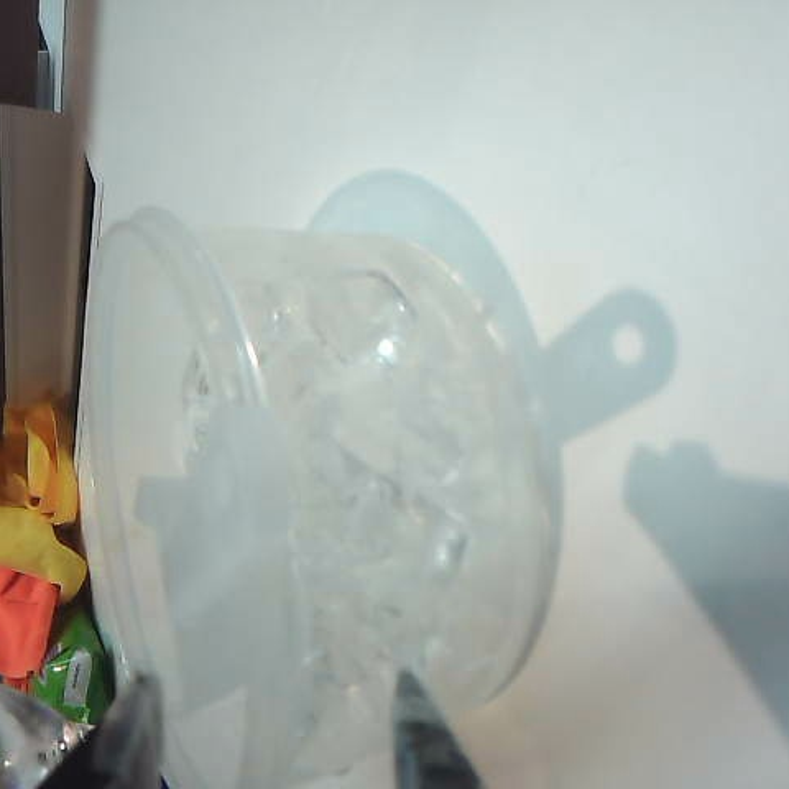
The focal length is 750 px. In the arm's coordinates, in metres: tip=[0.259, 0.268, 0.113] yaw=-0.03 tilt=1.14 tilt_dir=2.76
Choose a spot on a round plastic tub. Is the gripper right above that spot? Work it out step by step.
Round plastic tub: at (319, 505)
Going straight down, the gripper lands at: (743, 562)
Offset right in the picture ≈ -0.049 m
Offset up in the picture ≈ 0.002 m
Picture right, in the arm's axes = (cos(yaw), sin(yaw)) = (cos(-0.03), sin(-0.03)) = (1.000, -0.030)
Picture up, in the arm's axes = (-sin(yaw), cos(yaw)) = (0.030, 1.000)
Move = offset right × picture right + offset up × picture up = -0.049 × (1.000, -0.030) + 0.002 × (0.030, 1.000) = (-0.049, 0.003) m
New position = tip + move = (0.259, 0.268) + (-0.049, 0.003) = (0.210, 0.271) m
Length of the move = √((-0.049)² + 0.003²) = 0.049 m
Lined up (within 0.02 m)? 0.049 ≥ 0.02, so no
